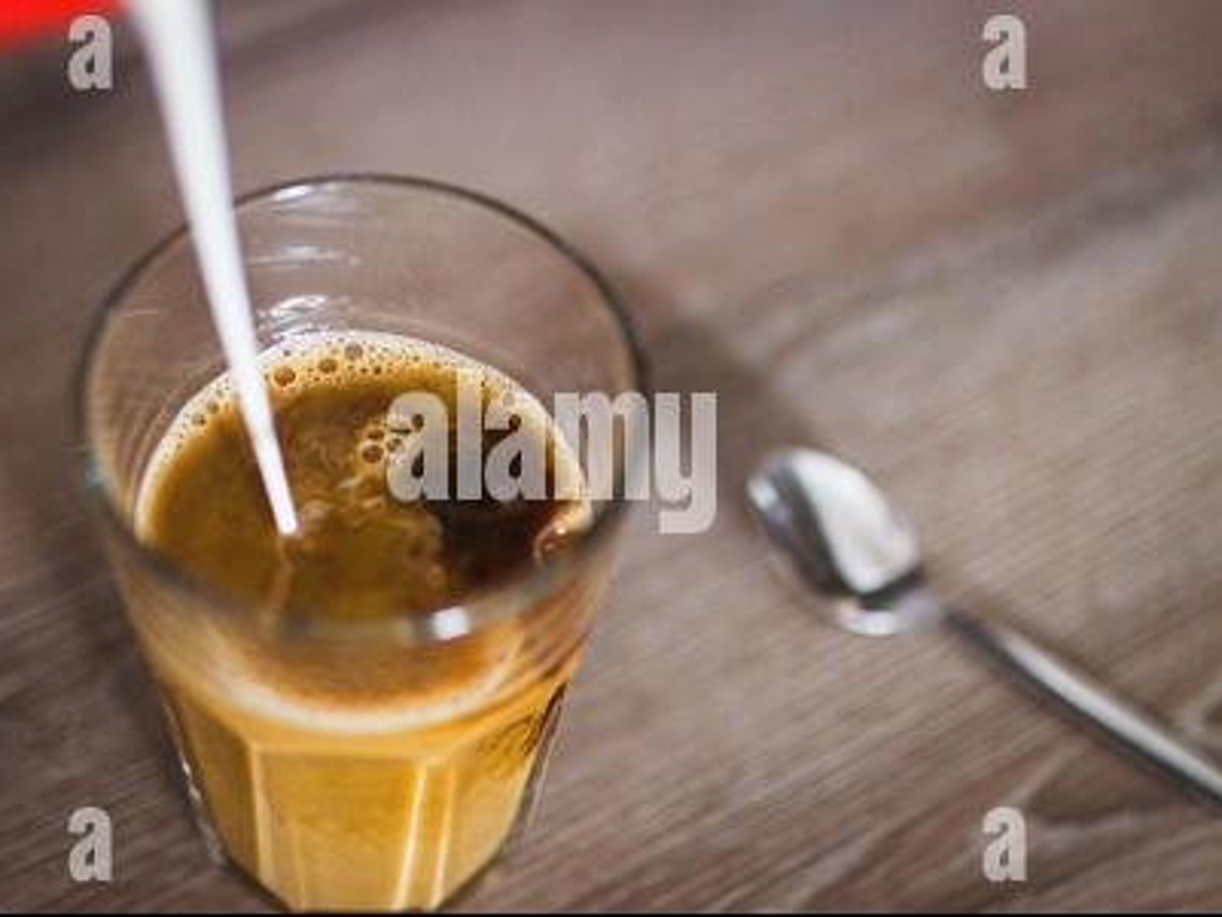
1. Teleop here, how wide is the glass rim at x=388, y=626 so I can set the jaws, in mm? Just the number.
79
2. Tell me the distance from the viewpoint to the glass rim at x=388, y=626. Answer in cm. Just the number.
35.6
